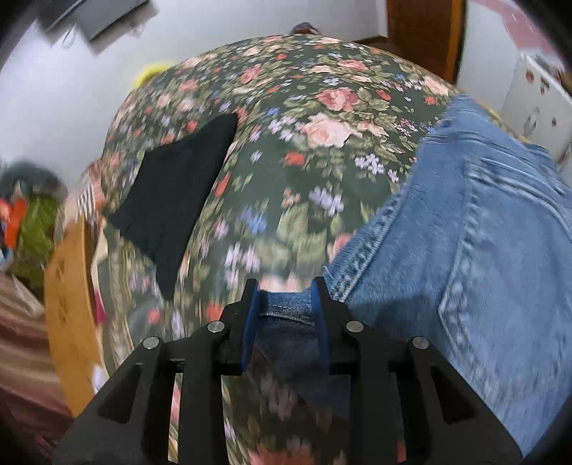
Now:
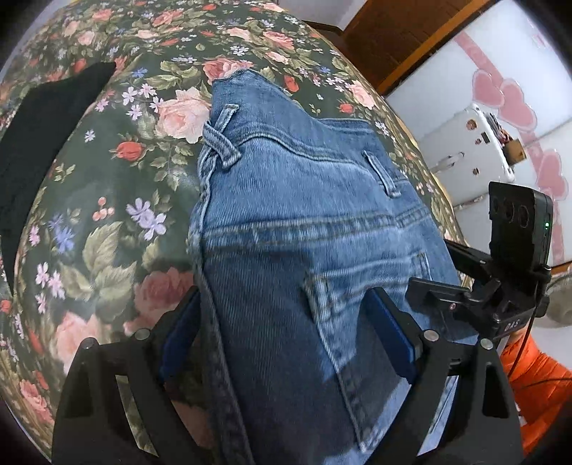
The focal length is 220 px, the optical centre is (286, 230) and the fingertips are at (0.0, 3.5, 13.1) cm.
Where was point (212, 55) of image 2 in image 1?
[315, 90]
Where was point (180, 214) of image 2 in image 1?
[351, 194]
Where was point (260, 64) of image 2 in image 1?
[354, 87]
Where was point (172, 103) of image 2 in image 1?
[311, 125]
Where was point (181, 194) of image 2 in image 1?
[347, 181]
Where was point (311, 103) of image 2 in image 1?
[404, 105]
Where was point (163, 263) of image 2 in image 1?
[347, 230]
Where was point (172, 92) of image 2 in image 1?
[306, 118]
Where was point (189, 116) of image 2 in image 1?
[329, 131]
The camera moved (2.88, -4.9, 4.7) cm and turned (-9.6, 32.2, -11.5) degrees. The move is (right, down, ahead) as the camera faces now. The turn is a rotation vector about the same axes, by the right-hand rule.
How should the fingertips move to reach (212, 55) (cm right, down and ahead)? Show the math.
Match in image 1: (315, 90)
Lens distortion: too large to triangulate
Depth ≈ 17.7 cm
Right of the camera ≈ -8.3 cm
Down from the camera ≈ -19.5 cm
Offset = (right, down, depth) − fingertips = (-8.3, -19.5, 17.7) − (0.0, 3.5, 13.1) = (-8.3, -23.0, 4.6) cm
Would closing now pinch that exact spot? no
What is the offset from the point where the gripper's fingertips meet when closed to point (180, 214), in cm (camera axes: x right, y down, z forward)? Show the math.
Match in image 1: (351, 194)
Lens distortion: small
Without the rotation = (351, 194) rotated by (9.6, -32.2, 11.5) degrees = (235, 156)
Parallax in y = 156 − 214 = -58 px
Pixels from centre = 156 − 230 = -74 px
Depth = (focal length × move down − pixels from centre × move ahead) ÷ parallax = (220 × (-4.9) − (-74) × 4.7) ÷ (-58) = (-1078 − (-347.8)) ÷ (-58) = -730.2 ÷ (-58) = 12.6 cm
Right of the camera ≈ -6.6 cm
Down from the camera ≈ -1.0 cm
Offset = (right, down, depth) − fingertips = (-6.6, -1.0, 12.6) − (0.0, 3.5, 13.1) = (-6.6, -4.5, -0.5) cm
Would closing now pinch that exact spot? no
